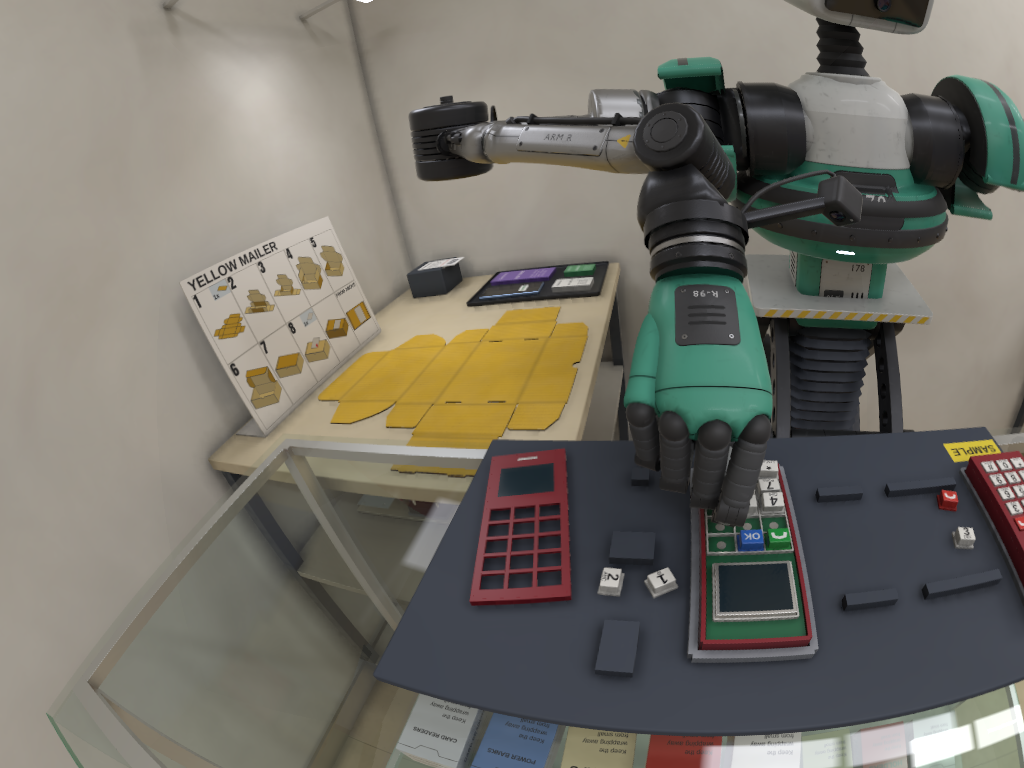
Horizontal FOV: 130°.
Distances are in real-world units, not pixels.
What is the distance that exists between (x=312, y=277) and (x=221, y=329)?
0.258m

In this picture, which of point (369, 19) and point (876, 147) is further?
point (369, 19)

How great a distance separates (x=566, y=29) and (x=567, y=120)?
0.884 metres

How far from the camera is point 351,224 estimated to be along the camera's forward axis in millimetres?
1080

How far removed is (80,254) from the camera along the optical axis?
1.427 feet

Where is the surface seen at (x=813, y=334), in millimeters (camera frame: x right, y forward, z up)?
(451, 571, 74)

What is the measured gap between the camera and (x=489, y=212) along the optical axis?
1.206m

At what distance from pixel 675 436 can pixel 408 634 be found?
0.195 m

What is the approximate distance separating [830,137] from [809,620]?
19.30 inches

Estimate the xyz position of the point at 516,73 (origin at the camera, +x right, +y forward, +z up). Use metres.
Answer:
(0.012, 0.978, 0.800)

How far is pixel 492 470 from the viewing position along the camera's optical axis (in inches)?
14.27

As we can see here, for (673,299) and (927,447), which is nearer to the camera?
(673,299)

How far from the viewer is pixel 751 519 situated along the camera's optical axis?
0.830 feet

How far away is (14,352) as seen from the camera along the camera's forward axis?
1.120 ft

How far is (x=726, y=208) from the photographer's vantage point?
21.9 centimetres

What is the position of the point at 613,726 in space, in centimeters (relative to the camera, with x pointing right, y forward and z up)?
(5.0, 17.3, -16.8)

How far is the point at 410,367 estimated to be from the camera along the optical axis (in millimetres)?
821

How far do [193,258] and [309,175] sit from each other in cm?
39.2

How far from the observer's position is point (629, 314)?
4.102 ft

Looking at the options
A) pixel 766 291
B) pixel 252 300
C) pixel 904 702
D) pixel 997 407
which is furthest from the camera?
pixel 997 407

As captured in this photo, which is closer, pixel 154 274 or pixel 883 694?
pixel 883 694

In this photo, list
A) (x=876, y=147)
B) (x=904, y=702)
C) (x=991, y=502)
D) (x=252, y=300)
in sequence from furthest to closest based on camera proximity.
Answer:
(x=252, y=300) > (x=876, y=147) > (x=991, y=502) > (x=904, y=702)

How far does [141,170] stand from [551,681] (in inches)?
34.52
